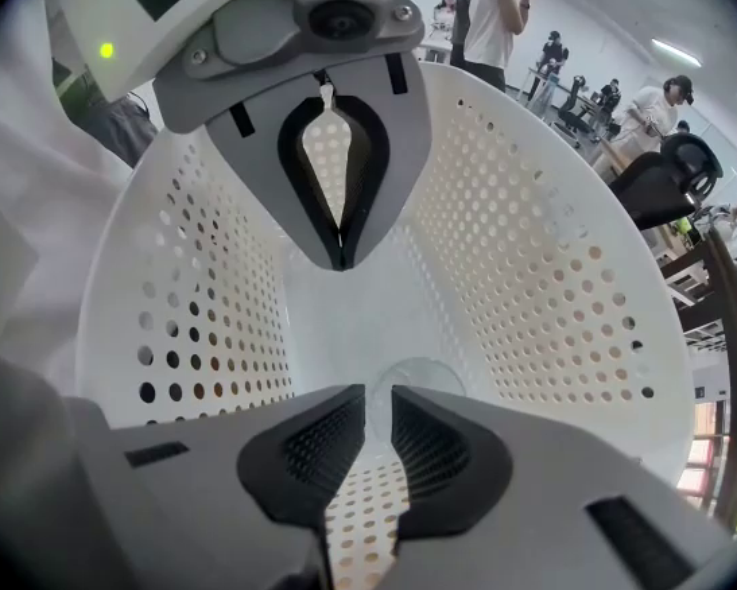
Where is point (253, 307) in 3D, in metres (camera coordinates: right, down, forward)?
(-0.122, 0.014, 0.202)

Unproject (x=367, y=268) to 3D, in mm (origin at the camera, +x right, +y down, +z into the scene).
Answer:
(-2, -39, 302)

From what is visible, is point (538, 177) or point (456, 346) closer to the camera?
point (538, 177)

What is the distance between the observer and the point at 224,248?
0.168 metres

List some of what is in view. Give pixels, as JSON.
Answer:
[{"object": "office chair", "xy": [660, 182]}, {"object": "clear cup", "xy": [417, 380]}]

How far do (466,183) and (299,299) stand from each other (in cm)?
25.9

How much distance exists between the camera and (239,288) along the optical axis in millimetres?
181

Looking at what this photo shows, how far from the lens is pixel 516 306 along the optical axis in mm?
176

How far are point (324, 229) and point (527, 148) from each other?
0.166 metres

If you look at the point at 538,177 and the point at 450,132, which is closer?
the point at 538,177

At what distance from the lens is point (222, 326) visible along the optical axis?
0.467 ft

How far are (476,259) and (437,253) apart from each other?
80 millimetres

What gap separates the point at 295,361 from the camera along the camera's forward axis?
0.836 feet

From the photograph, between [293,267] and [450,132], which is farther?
[293,267]

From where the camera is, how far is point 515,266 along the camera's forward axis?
0.165 meters

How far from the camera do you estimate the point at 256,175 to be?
0.232 feet

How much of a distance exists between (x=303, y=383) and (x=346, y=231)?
219mm

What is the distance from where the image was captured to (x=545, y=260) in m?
0.133
